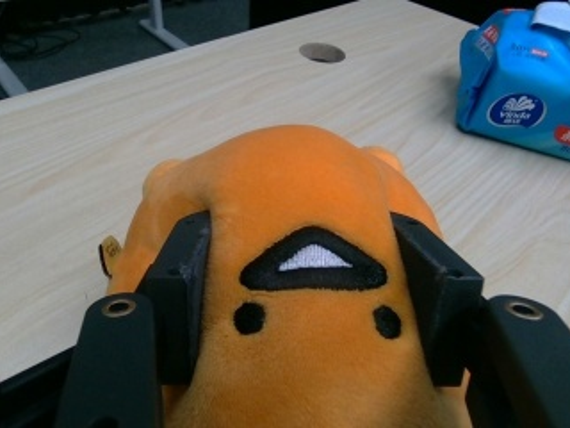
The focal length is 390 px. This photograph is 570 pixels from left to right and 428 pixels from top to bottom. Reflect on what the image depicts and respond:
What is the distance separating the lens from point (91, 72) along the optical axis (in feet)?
5.252

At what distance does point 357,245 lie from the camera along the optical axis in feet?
0.286

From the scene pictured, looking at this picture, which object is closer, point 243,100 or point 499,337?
point 499,337

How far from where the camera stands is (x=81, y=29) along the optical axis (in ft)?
6.127

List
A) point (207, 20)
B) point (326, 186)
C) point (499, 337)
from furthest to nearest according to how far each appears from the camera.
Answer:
point (207, 20)
point (326, 186)
point (499, 337)

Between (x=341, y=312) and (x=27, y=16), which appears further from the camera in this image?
(x=27, y=16)

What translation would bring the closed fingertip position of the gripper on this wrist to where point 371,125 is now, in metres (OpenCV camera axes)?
(0.069, -0.081, 0.213)

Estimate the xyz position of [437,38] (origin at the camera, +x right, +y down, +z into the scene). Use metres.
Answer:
(0.183, -0.212, 0.477)

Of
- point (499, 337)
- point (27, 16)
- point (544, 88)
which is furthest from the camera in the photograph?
point (27, 16)

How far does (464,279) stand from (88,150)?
0.262m

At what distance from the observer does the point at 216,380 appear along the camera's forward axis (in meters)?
0.074

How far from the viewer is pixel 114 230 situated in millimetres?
218

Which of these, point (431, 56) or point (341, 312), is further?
point (431, 56)

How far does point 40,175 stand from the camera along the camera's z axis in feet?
0.790

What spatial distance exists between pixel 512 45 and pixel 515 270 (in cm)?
17.5

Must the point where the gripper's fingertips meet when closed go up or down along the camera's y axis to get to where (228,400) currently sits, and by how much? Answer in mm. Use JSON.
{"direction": "down", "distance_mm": 27}

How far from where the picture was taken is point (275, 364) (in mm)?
73

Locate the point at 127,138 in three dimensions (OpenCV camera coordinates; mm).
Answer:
(-116, -56, 278)

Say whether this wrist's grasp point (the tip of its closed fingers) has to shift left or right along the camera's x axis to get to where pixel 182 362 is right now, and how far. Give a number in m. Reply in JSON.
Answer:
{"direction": "left", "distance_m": 0.023}

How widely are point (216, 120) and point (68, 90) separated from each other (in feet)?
0.427

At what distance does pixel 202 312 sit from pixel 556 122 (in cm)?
32.3

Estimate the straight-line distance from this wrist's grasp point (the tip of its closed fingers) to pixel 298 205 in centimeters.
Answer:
2.5

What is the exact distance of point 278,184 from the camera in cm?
9.4

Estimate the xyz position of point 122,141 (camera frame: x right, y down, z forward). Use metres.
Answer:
(-0.119, -0.053, 0.274)

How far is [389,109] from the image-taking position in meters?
0.348

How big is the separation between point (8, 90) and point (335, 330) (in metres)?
1.789

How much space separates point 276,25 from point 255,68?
11.5 centimetres
